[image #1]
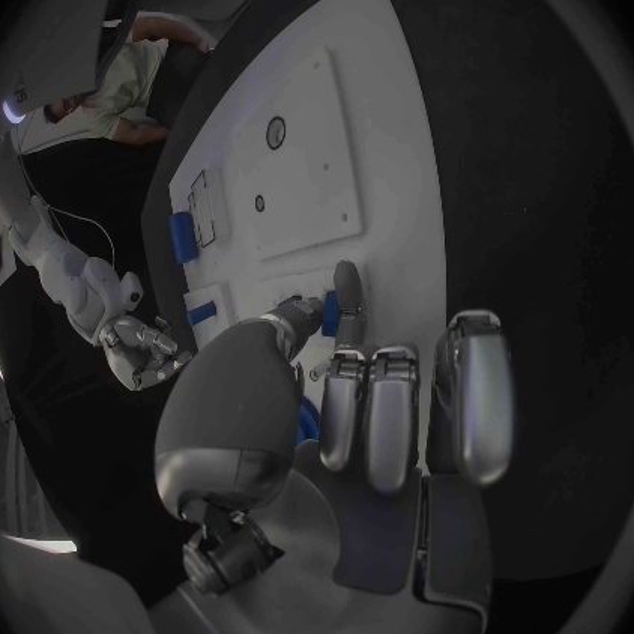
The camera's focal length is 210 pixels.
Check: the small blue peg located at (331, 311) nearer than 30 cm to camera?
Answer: Yes
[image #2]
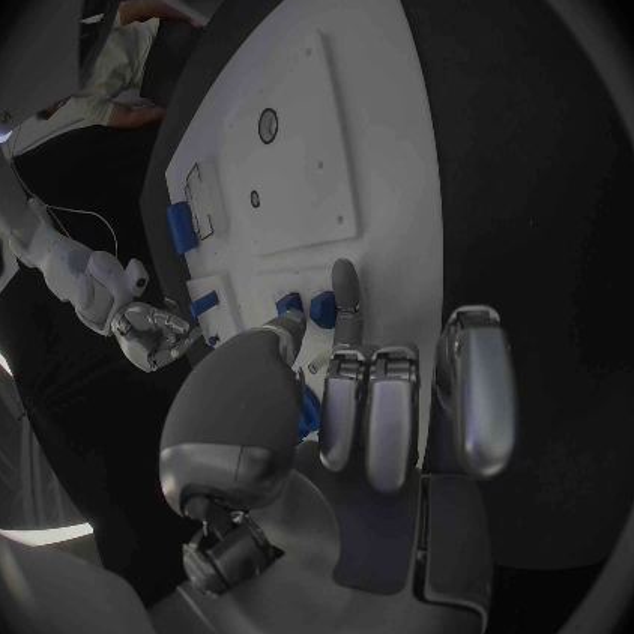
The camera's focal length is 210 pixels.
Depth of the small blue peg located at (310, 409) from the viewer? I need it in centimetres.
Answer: Roughly 21.4 cm
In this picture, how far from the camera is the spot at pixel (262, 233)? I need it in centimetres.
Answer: Roughly 16.8 cm
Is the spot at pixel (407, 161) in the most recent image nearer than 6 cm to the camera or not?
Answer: No
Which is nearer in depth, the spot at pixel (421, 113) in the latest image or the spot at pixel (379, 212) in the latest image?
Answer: The spot at pixel (421, 113) in the latest image
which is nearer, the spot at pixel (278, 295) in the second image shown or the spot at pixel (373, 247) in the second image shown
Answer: The spot at pixel (373, 247) in the second image shown
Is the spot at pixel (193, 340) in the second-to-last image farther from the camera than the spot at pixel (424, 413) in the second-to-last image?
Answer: Yes
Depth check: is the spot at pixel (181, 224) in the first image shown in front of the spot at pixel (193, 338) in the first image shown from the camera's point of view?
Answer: Yes
